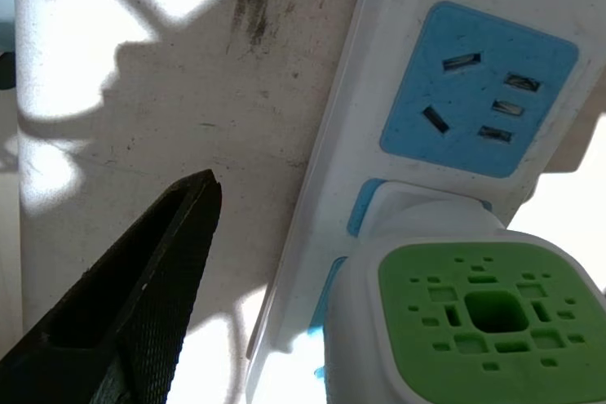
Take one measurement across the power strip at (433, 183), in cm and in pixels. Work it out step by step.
Actual span ≈ 5.8 cm
Endpoints: (315, 147), (516, 209)
Span in pixels = √((516 − 315)² + (209 − 147)²) = 210 px
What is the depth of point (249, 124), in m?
0.143
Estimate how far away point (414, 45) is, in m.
0.113
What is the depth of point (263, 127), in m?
0.144
